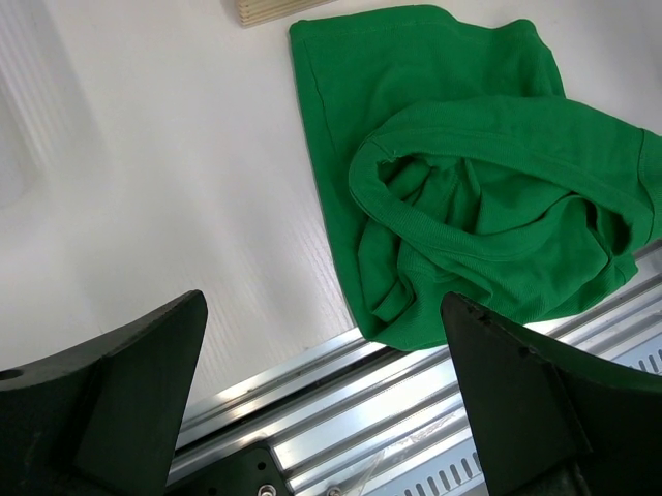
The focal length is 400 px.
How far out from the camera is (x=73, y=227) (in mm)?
298

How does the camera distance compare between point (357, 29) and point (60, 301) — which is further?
point (357, 29)

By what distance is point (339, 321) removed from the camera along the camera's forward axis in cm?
32.4

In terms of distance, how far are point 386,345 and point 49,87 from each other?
326 millimetres

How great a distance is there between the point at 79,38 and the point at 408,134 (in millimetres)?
258

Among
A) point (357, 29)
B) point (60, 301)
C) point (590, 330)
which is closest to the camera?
point (60, 301)

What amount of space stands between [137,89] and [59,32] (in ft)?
0.23

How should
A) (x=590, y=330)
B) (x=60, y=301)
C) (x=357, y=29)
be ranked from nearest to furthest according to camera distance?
(x=60, y=301) → (x=357, y=29) → (x=590, y=330)

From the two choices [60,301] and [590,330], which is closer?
[60,301]

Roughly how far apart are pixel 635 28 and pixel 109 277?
1.663ft

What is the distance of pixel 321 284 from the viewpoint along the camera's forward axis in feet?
1.06

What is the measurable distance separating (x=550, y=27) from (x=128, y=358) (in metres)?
0.43

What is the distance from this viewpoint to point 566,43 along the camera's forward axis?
14.17 inches

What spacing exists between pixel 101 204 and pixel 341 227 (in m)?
0.18

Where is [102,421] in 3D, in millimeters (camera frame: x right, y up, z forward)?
(-47, -35, 81)

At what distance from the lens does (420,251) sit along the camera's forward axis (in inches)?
11.40

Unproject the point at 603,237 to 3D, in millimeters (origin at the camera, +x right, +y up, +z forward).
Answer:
(227, 12, 334)

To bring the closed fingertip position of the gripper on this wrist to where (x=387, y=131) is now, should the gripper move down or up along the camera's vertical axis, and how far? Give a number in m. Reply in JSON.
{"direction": "up", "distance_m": 0.108}

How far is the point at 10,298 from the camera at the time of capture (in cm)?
29.0

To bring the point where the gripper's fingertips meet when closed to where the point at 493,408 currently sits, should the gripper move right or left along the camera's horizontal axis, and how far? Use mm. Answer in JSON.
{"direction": "right", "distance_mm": 45}

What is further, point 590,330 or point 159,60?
point 590,330

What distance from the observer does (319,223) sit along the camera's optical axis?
32.3cm

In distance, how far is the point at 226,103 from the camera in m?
0.32

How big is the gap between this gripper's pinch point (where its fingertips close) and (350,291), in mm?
171

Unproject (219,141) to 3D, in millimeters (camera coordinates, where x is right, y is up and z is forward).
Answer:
(-88, 87, 314)

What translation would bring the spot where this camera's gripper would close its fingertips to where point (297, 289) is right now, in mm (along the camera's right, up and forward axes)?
(-26, -11, 170)

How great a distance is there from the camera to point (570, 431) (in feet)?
0.24
